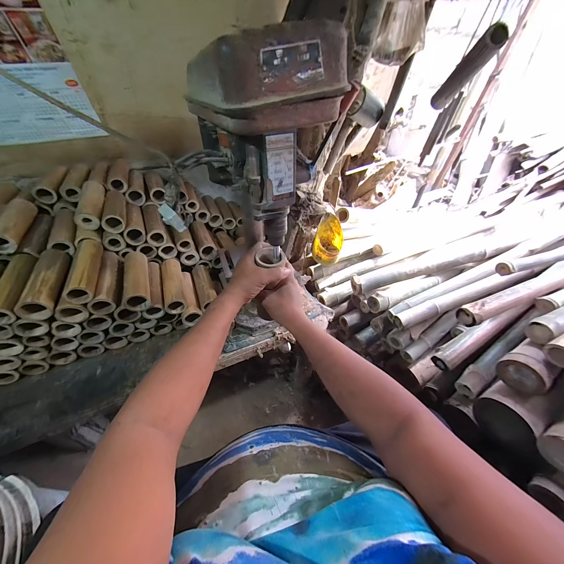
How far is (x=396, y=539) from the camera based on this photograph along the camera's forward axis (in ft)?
0.658

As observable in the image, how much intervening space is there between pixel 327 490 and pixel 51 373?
28.03 inches

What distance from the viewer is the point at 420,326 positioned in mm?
764

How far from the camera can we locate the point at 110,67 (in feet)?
2.097

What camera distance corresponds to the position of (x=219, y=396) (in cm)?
106.1

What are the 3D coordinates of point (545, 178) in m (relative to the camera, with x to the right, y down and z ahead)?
(1.519, -0.594, 1.385)

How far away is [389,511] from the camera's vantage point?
9.36 inches

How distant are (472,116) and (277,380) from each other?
197.8 cm

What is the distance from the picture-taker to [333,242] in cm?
82.1

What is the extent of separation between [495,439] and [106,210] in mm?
1049

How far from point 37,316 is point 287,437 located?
0.563 meters

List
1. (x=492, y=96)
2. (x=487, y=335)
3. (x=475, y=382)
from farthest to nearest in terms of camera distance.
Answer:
1. (x=492, y=96)
2. (x=487, y=335)
3. (x=475, y=382)

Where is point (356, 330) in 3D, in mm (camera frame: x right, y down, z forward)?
(275, 178, 886)

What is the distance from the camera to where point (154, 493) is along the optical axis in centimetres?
22.5

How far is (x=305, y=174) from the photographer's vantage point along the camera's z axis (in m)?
0.421

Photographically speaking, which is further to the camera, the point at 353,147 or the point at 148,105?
the point at 353,147

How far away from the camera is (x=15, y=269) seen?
0.539 meters

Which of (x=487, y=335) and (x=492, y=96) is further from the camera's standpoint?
(x=492, y=96)

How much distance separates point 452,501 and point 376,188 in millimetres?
1371

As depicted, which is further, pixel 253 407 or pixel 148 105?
pixel 253 407

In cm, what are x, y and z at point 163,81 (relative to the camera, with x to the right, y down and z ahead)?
(-33.8, -56.8, 68.2)

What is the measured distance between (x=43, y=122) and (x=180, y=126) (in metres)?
0.371

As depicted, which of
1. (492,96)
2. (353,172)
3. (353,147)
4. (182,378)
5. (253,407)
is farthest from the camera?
(492,96)
